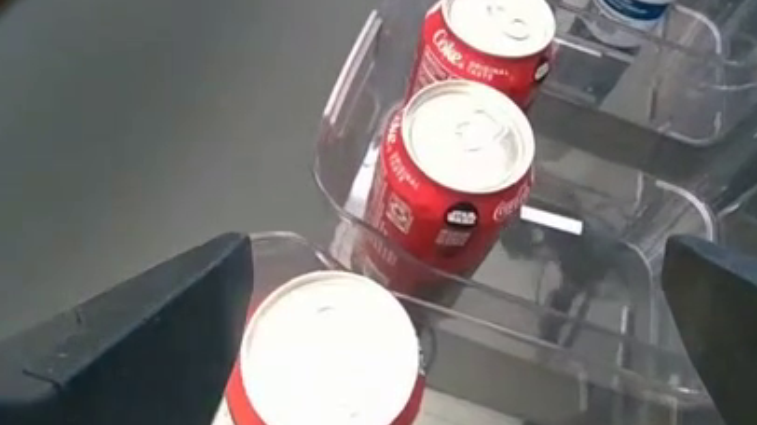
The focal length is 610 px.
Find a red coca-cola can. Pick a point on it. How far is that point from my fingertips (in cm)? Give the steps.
Where the fingertips would meet: pixel (471, 260), depth ≈ 11.0 cm
Red coca-cola can: pixel (487, 45), depth ≈ 27.2 cm
Forward = object depth − fingertip depth = 27.2 − 11.0 = 16.2 cm
Right of the fingertips ≈ 2.2 cm
Down from the fingertips ≈ -6.8 cm
Straight-line distance = √(forward² + right² + down²) = √(16.2² + 2.2² + (-6.8)²) = 17.7 cm
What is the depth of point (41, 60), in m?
0.379
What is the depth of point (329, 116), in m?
0.266
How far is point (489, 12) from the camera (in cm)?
28.5
